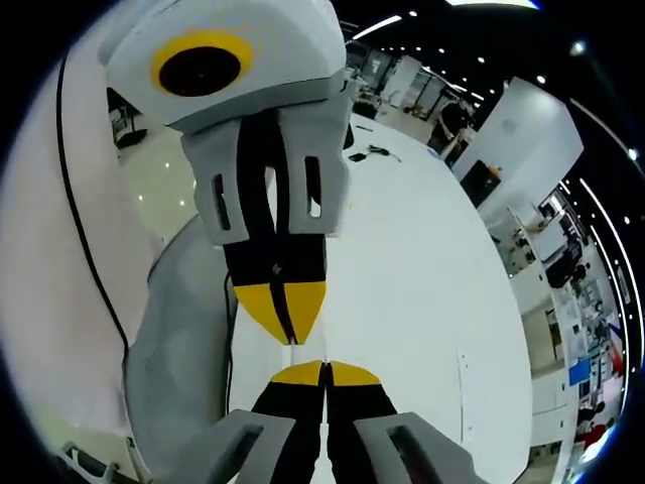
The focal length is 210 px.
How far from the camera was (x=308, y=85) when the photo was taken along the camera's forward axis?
56 mm

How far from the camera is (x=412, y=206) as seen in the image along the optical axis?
2.585 feet

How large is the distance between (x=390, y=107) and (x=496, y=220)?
496.3 cm

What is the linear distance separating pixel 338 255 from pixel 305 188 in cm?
44.5

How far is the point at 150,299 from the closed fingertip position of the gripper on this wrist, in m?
0.270

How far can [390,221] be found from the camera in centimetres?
67.9

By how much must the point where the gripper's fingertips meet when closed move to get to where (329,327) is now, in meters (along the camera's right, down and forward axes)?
(0.000, 0.082, 0.295)

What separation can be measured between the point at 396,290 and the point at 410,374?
218mm

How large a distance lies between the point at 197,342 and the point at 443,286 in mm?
667

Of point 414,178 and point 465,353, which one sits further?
point 414,178

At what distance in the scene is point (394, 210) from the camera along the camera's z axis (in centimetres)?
72.4

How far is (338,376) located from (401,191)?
875 mm

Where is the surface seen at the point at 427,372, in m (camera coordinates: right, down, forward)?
(0.254, 0.274, 0.422)

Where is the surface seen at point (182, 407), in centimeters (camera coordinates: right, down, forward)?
(-20.5, 21.6, 20.2)

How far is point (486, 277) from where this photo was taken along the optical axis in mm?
718

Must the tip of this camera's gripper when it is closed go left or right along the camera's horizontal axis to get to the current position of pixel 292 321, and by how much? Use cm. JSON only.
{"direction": "left", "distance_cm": 2.8}

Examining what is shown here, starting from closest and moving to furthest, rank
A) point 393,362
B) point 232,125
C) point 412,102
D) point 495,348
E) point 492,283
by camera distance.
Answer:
point 232,125 → point 393,362 → point 495,348 → point 492,283 → point 412,102

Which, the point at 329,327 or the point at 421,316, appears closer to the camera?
the point at 329,327

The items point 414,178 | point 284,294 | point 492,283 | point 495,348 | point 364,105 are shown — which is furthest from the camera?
point 364,105

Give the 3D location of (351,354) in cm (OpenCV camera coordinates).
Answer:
(5.6, 19.2, 40.2)

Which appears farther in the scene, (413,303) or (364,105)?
(364,105)

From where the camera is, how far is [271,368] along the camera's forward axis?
34.3 centimetres

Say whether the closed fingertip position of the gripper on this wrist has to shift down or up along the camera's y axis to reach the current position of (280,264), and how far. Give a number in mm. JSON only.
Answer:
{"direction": "up", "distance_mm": 53}

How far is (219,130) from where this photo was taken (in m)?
0.076

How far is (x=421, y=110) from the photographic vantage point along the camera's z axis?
4799 millimetres

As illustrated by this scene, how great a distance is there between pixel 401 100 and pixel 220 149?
7041 millimetres

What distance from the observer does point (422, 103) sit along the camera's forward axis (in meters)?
4.595
